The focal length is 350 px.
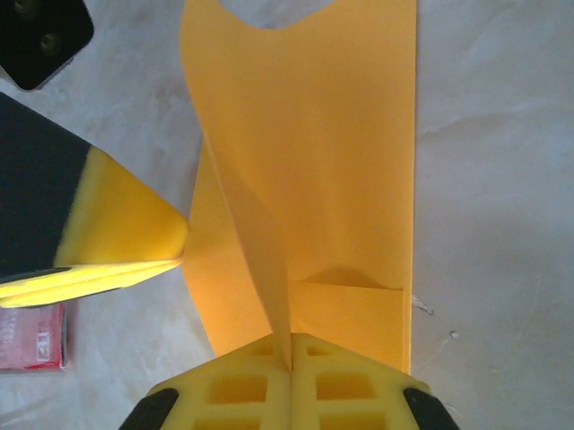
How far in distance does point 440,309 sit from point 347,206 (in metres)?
0.04

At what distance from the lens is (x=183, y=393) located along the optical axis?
0.06m

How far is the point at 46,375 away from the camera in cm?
23.6

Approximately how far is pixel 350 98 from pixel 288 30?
46 millimetres

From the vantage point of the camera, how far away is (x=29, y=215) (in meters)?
0.09

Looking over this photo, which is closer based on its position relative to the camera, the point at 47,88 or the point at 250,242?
the point at 250,242

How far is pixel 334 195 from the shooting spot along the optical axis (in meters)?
0.11

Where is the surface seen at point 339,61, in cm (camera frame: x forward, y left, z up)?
(11.9, -1.8, 5.3)

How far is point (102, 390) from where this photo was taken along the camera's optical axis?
188 millimetres

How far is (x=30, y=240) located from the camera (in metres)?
0.09

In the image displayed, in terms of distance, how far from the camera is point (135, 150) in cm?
20.6

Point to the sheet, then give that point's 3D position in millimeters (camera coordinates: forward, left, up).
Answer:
(341, 179), at (111, -17, 12)

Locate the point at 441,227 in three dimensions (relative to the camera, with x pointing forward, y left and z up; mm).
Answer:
(93, -41, -2)

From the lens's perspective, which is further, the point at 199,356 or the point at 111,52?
the point at 111,52

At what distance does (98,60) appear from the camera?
0.27 meters

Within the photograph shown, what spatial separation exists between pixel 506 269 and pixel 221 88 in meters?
0.14

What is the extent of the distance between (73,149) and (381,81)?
9.2 centimetres
